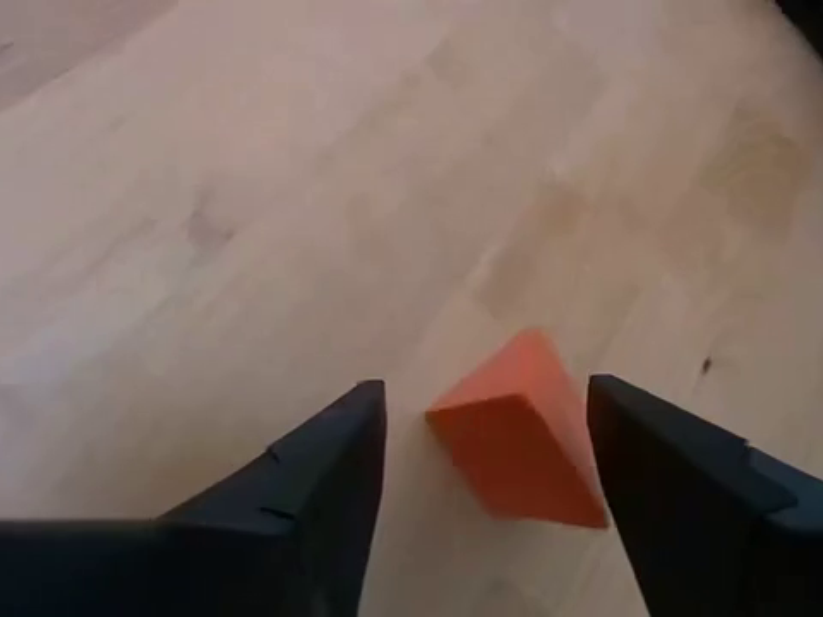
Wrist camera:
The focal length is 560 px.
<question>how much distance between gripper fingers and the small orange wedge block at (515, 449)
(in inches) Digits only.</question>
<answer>0.4</answer>
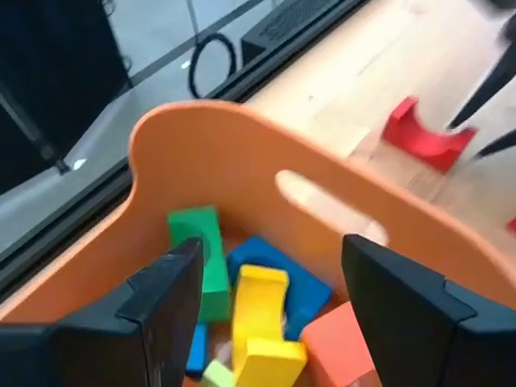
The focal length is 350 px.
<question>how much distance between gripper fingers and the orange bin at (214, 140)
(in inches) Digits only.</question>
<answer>3.4</answer>
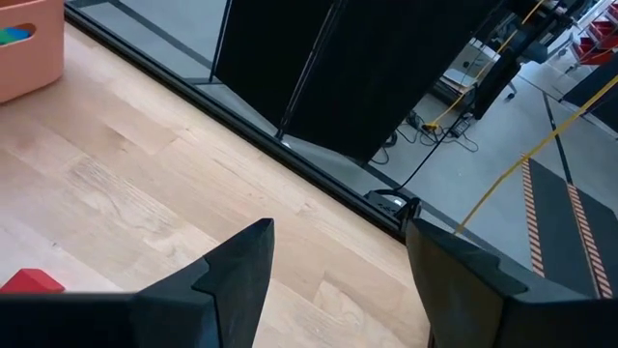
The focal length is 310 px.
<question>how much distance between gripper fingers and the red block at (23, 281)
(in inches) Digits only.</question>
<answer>11.6</answer>
